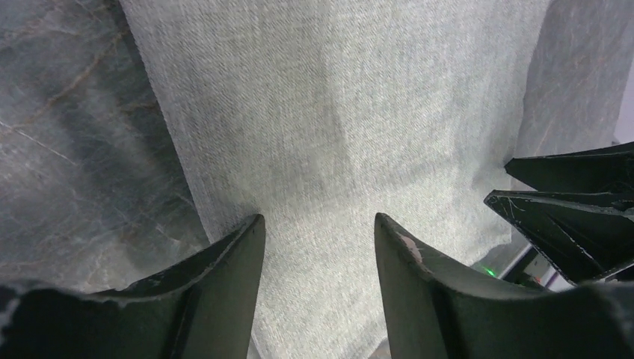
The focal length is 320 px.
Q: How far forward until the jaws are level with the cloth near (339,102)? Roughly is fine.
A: 5 cm
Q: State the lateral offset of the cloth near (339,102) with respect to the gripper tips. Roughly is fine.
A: 1 cm to the right
